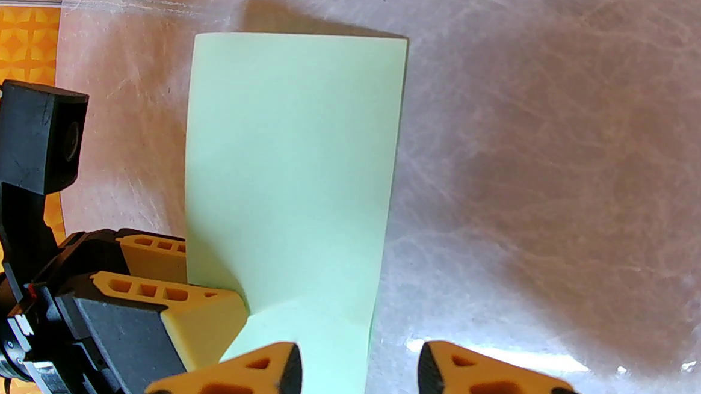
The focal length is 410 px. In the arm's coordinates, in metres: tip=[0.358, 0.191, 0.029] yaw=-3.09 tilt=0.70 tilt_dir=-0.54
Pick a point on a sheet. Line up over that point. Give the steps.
Sheet: pixel (294, 152)
Going straight down, the gripper lands at: (428, 291)
Error right in the picture ≈ -0.051 m
Error up in the picture ≈ 0.042 m
Picture right, in the arm's axes = (cos(yaw), sin(yaw)) = (cos(-3.09), sin(-3.09)) = (-0.999, -0.052)
Picture up, in the arm's axes = (-sin(yaw), cos(yaw)) = (0.052, -0.999)
Move = error right · picture right + error up · picture up = -0.051 · (-0.999, -0.052) + 0.042 · (0.052, -0.999) = (0.053, -0.039) m
Goal = tip + move = (0.358, 0.191) + (0.053, -0.039) = (0.411, 0.152) m
Distance to move = √(0.053² + (-0.039)²) = 0.066 m
Lined up before the move (within 0.02 m)? 0.066 ≥ 0.02, so no
